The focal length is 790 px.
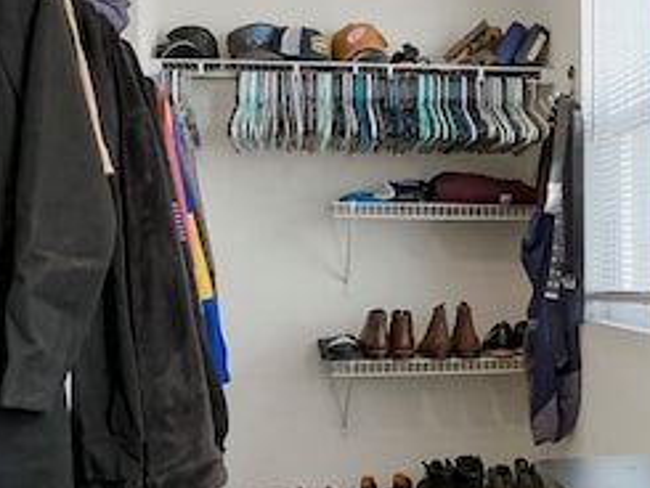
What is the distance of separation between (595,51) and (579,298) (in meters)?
0.85

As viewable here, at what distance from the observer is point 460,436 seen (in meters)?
3.21

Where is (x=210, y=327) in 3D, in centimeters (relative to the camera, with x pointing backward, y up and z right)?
(-209, -22, -28)

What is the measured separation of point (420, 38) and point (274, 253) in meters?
1.08

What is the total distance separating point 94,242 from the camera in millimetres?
1178

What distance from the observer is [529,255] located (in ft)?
9.13

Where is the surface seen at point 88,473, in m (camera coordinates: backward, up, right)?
(-1.29, -0.36, -0.36)

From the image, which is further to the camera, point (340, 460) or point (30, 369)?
point (340, 460)

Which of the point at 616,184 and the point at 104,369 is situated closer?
the point at 104,369

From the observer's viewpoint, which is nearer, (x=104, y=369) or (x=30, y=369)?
(x=30, y=369)

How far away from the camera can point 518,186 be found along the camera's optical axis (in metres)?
3.04

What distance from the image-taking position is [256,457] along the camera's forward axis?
317 cm

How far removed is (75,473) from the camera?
130 centimetres

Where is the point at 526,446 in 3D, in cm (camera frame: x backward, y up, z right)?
(-320, -85, 85)

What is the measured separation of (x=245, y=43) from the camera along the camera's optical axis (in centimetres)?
296

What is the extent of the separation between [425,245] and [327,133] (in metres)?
0.66

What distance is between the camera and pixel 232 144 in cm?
317

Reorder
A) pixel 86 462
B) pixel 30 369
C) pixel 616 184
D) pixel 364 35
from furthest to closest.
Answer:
1. pixel 364 35
2. pixel 616 184
3. pixel 86 462
4. pixel 30 369

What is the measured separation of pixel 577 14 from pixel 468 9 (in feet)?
2.18

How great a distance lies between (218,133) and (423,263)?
3.16 ft

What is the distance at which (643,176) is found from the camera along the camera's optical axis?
219cm

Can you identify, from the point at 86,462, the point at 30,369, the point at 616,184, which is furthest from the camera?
the point at 616,184

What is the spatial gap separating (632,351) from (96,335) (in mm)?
1556
